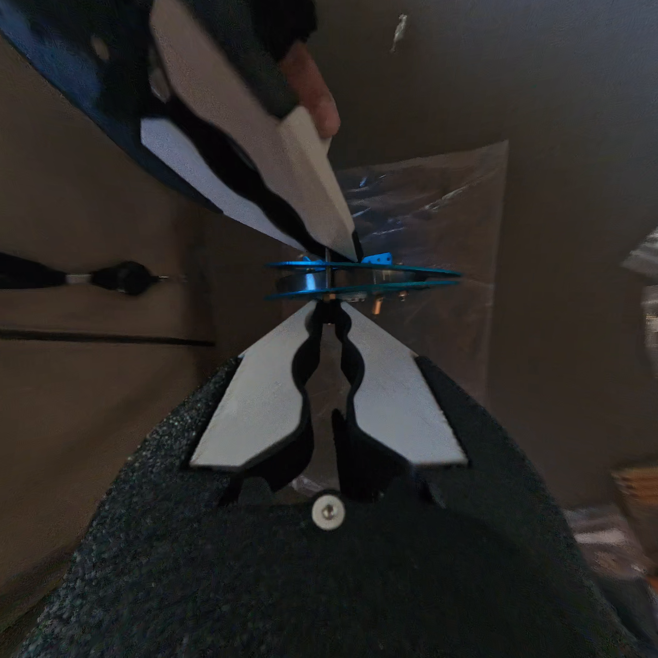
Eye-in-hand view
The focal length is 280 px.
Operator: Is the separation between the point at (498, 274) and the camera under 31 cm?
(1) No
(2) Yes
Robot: 2
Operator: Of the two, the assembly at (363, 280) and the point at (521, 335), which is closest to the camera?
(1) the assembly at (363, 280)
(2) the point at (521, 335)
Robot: 1
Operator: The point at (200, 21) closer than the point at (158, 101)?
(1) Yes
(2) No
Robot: 1
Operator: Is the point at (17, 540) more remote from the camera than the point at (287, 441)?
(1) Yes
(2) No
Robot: 1
